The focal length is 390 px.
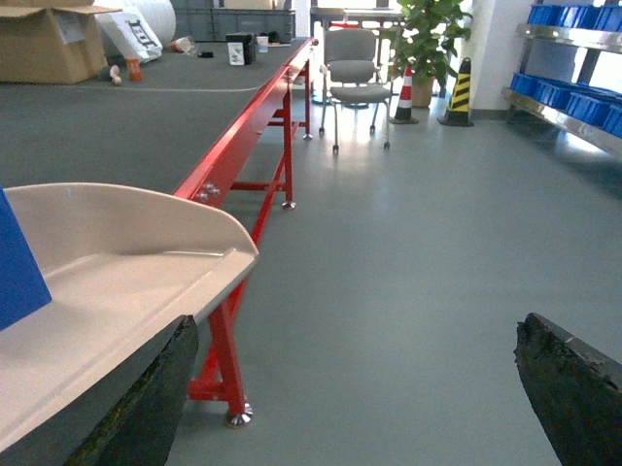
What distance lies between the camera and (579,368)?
0.079m

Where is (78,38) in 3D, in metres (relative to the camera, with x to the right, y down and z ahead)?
(-0.928, -0.785, 1.489)

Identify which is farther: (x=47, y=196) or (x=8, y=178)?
(x=8, y=178)

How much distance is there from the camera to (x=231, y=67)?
1.886 meters

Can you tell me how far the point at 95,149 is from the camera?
0.893 m

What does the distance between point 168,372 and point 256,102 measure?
1.326 metres

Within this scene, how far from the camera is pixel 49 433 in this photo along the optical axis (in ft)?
0.205

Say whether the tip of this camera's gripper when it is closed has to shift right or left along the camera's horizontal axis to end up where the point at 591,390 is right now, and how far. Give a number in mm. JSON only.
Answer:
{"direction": "right", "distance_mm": 43}

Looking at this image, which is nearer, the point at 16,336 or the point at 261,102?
the point at 16,336

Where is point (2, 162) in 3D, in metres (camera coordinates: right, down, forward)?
(-0.672, -0.168, 0.820)

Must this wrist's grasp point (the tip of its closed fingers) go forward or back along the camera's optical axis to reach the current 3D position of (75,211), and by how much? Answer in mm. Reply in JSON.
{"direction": "forward", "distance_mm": 188}

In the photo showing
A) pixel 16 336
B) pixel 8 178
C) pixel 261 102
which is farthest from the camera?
pixel 261 102

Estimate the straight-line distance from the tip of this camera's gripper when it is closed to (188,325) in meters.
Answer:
0.041

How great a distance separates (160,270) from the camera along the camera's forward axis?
0.277 meters

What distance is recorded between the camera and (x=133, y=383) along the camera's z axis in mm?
73

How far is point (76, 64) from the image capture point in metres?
1.488

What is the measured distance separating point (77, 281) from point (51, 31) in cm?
156.3

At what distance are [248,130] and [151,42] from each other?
4.224 ft

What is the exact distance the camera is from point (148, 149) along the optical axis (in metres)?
0.890

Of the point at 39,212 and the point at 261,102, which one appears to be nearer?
the point at 39,212

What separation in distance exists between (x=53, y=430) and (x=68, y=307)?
21.7cm

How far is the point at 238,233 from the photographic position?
0.938 feet

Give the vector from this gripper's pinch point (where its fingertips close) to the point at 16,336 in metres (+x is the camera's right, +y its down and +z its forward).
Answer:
(-0.184, 0.032, 0.122)

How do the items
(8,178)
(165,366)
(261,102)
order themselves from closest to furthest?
(165,366)
(8,178)
(261,102)

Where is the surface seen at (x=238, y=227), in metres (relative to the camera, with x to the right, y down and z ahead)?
(-0.059, -0.010, 0.286)

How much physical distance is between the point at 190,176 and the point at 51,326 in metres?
0.583

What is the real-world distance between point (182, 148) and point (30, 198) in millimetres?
669
